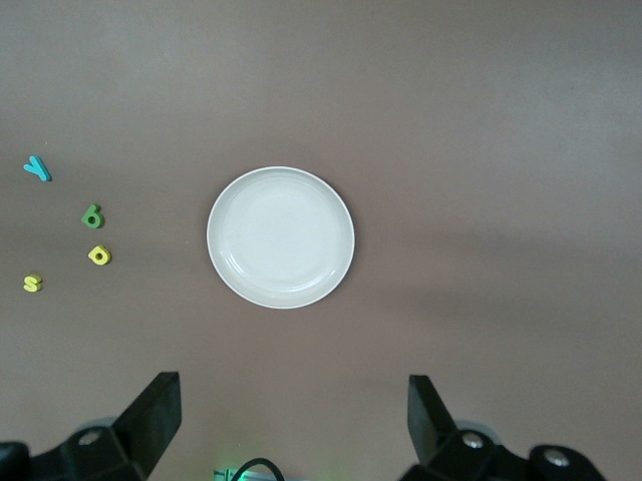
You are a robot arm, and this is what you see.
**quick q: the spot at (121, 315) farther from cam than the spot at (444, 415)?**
yes

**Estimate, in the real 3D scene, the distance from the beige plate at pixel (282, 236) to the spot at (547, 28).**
around 16.4 in

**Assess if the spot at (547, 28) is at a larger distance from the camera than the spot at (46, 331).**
no

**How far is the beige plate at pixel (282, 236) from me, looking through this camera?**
around 21.3 in

